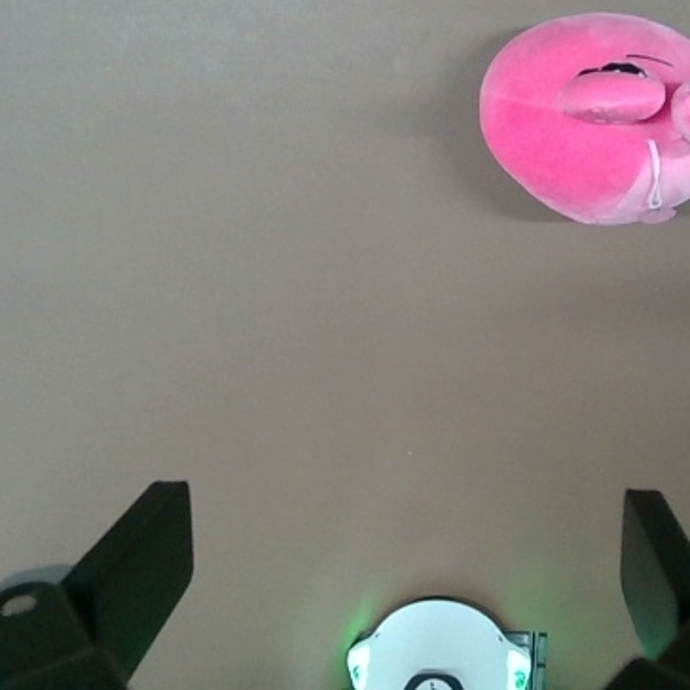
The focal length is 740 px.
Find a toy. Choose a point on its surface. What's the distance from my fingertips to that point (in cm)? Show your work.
Where the fingertips would meet: at (408, 534), depth ≈ 16.4 cm
Toy: at (609, 120), depth ≈ 45.1 cm
Ahead = object depth - fingertip depth = 45.1 - 16.4 = 28.7 cm
Right of the fingertips ≈ 10.5 cm
Down from the fingertips ≈ -14.6 cm
Distance = sqrt(ahead^2 + right^2 + down^2) = sqrt(28.7^2 + 10.5^2 + (-14.6)^2) = 33.9 cm
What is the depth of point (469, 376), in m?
0.67
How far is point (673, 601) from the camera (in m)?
0.11
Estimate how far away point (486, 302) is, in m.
0.65
